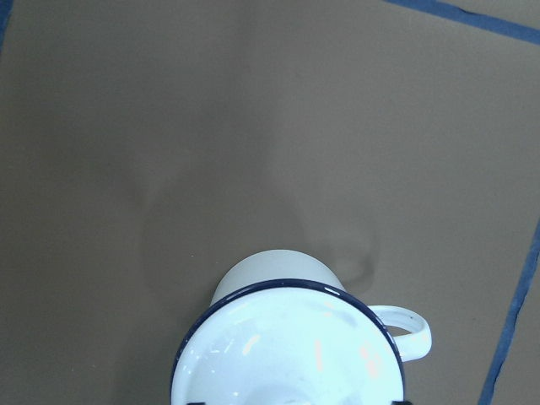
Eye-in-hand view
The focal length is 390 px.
**Is the surface at <78, 218> set back farther from the camera than the surface at <356, 315>? Format: JSON**
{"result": true}

**In three-dimensional space, how far apart are the surface at <78, 218> and the surface at <436, 231>? Answer in centimetres. Format: JSON**
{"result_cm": 25.4}

**what is distance of the surface at <184, 32> to the camera
Answer in centimetres. Format: JSON**
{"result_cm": 26.4}

**how far away is the surface at <120, 315> from the surface at <444, 45>
Answer in centimetres. Format: JSON**
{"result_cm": 29.5}

**From the camera, how far is the surface at <120, 315>? Answer in centimetres. Format: JSON**
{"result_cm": 28.2}

**What's the distance from my viewpoint to the surface at <444, 45>? Answer in centimetres. Format: JSON**
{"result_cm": 26.7}

**Distance of the surface at <436, 231> from the lens? Answer in centimetres. Format: JSON**
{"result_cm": 28.0}

**what's the real distance the surface at <356, 315> to the surface at <218, 213>
Answer in centimetres. Format: JSON**
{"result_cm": 13.1}

